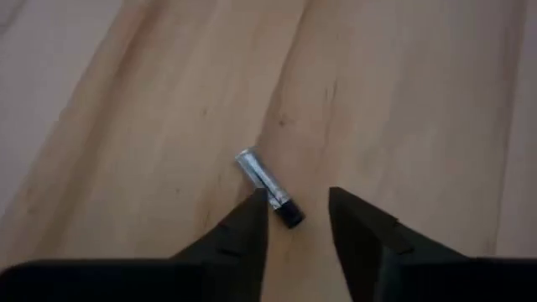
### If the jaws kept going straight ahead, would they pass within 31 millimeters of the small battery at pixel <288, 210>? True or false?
True

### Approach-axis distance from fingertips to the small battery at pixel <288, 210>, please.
1.6 centimeters

